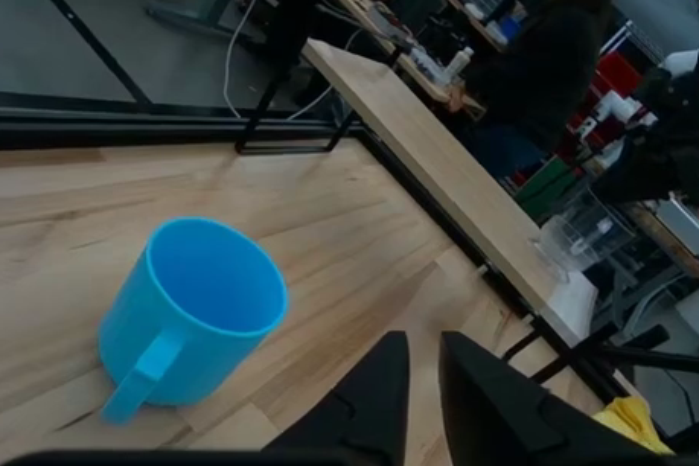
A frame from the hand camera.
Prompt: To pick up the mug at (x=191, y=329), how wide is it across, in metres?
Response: 0.076 metres

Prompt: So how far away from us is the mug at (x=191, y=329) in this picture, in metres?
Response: 0.243 metres

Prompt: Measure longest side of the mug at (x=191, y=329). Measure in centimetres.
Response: 11.5 centimetres

